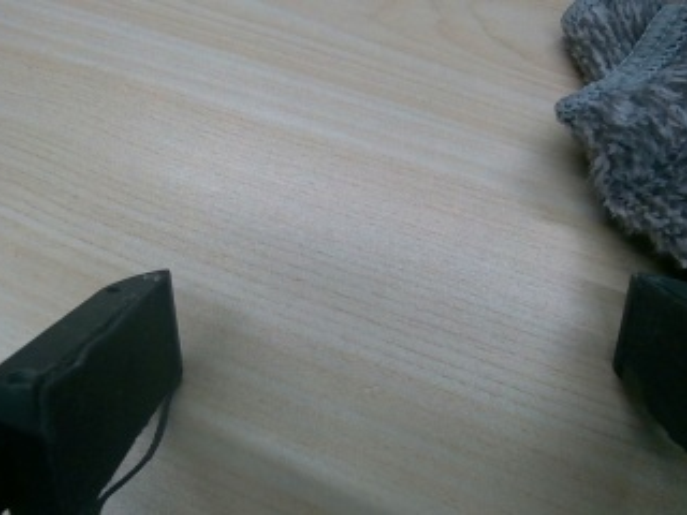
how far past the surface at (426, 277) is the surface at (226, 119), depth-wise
~0.9 inches.

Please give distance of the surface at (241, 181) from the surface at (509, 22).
~3.9 inches.

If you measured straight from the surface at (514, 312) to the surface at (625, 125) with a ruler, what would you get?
~1.9 inches.

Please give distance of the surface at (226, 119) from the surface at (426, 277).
~2.8 inches.

